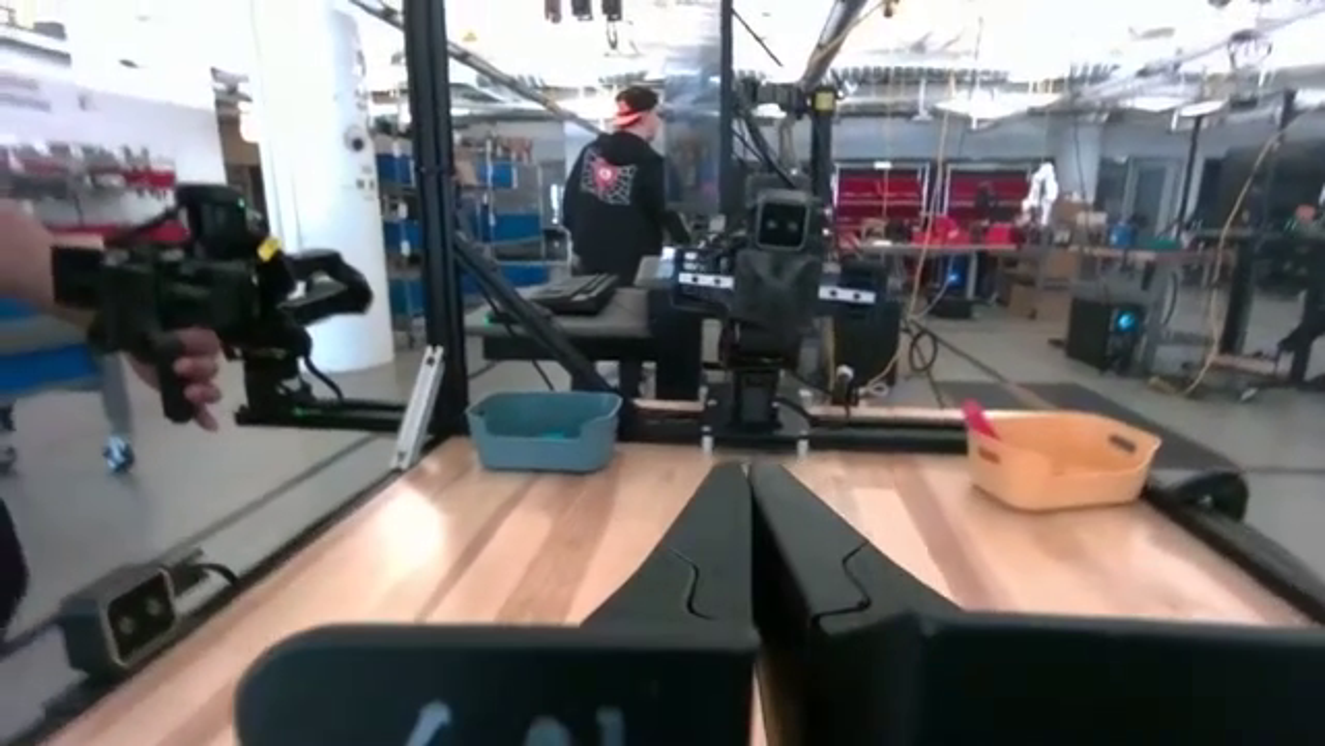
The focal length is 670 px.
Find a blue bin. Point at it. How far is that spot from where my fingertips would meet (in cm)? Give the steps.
Where the fingertips would meet: at (737, 494), depth ~ 10.9 cm
Blue bin: at (535, 444), depth ~ 67.7 cm
Ahead = object depth - fingertip depth = 67.7 - 10.9 = 56.8 cm
Right of the fingertips ~ -14.9 cm
Down from the fingertips ~ 4.7 cm
Distance = sqrt(ahead**2 + right**2 + down**2) = sqrt(56.8**2 + (-14.9)**2 + 4.7**2) = 58.9 cm
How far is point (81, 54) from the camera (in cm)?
396.5
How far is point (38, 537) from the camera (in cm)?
222.6
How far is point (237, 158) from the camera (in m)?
4.510
